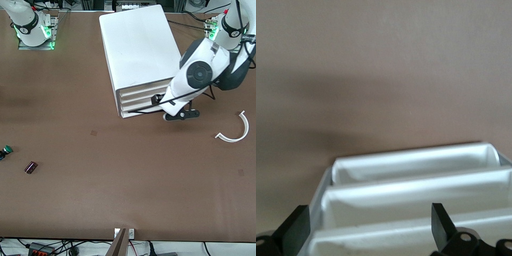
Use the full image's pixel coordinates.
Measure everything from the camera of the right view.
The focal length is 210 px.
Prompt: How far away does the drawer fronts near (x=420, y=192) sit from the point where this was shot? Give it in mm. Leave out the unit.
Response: 274

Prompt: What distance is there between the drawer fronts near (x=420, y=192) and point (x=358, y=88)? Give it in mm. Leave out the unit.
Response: 172

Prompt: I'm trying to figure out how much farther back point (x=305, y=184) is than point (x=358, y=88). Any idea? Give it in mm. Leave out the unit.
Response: 51

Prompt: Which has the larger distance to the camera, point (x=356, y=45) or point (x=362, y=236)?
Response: point (x=356, y=45)

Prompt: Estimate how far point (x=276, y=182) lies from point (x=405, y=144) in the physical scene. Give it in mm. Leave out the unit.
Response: 232

